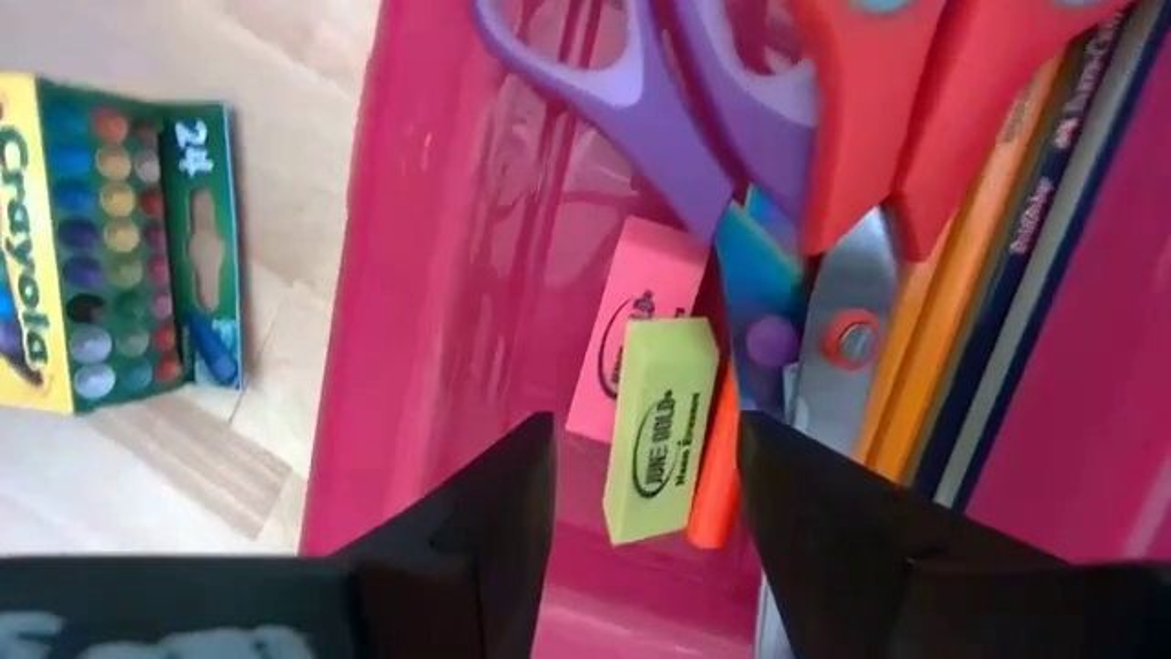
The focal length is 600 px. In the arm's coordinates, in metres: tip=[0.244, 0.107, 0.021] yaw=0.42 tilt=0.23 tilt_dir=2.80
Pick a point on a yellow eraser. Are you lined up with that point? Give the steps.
Yellow eraser: at (659, 427)
Where the gripper would land: (651, 413)
Gap right in the picture ≈ 0.002 m
Gap up in the picture ≈ -0.004 m
Picture right, in the arm's axes = (cos(yaw), sin(yaw)) = (cos(0.42), sin(0.42)) = (0.913, 0.408)
Picture up, in the arm's axes = (-sin(yaw), cos(yaw)) = (-0.408, 0.913)
Move = gap right · picture right + gap up · picture up = 0.002 · (0.913, 0.408) + (-0.004) · (-0.408, 0.913) = (0.003, -0.003) m
New position = tip + move = (0.244, 0.107) + (0.003, -0.003) = (0.247, 0.104) m
Length of the move = √(0.003² + (-0.003)²) = 0.004 m
Lined up (within 0.02 m)? 0.004 < 0.02, so yes
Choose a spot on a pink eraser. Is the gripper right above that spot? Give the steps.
Pink eraser: at (644, 301)
Where the gripper would land: (651, 413)
Gap right in the picture ≈ -0.003 m
Gap up in the picture ≈ 0.021 m
Picture right, in the arm's axes = (cos(yaw), sin(yaw)) = (cos(0.42), sin(0.42)) = (0.913, 0.408)
Picture up, in the arm's axes = (-sin(yaw), cos(yaw)) = (-0.408, 0.913)
Move = gap right · picture right + gap up · picture up = -0.003 · (0.913, 0.408) + 0.021 · (-0.408, 0.913) = (-0.011, 0.018) m
New position = tip + move = (0.244, 0.107) + (-0.011, 0.018) = (0.233, 0.125) m
Length of the move = √((-0.011)² + 0.018²) = 0.021 m
Lined up (within 0.02 m)? 0.021 ≥ 0.02, so no
